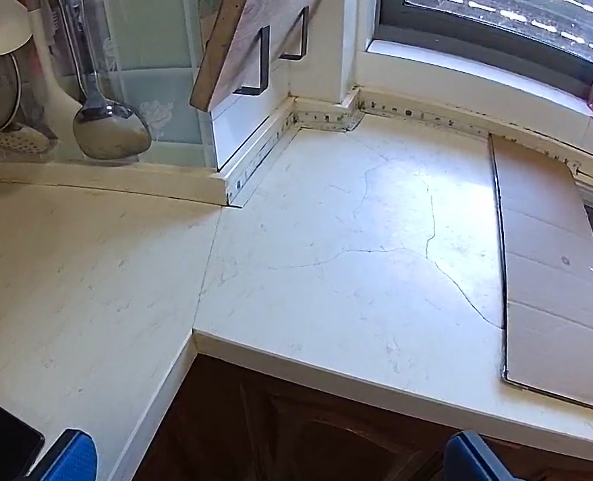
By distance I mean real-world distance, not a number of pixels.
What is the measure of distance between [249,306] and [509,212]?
14.82 inches

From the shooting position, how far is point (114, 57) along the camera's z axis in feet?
1.380

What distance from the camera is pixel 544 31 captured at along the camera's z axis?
2.233ft

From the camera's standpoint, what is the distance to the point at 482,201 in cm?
54.9

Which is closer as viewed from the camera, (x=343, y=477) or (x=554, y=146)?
(x=343, y=477)

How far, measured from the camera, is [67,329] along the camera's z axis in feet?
1.217

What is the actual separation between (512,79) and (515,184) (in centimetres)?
25.3

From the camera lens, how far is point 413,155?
2.071ft

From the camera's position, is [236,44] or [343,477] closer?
[236,44]

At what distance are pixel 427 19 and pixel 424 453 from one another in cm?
78.7

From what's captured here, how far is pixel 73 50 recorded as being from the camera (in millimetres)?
400

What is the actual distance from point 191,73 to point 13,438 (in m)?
0.404

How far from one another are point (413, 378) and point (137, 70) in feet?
1.420

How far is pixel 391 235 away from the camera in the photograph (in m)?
0.482

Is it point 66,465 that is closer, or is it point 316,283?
point 66,465

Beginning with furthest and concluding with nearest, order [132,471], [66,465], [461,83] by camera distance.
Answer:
[461,83] → [132,471] → [66,465]

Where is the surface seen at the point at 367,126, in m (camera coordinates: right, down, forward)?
(0.123, -0.201, 0.700)

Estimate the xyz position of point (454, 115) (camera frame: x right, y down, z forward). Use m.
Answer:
(0.288, -0.238, 0.706)

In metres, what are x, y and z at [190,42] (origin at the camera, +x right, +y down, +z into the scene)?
(-0.104, -0.213, 0.393)

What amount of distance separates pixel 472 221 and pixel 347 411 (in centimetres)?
29.2

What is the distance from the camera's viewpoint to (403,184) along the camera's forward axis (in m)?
0.564

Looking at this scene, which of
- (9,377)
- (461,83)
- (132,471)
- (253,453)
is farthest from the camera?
(461,83)

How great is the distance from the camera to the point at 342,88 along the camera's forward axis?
2.171ft
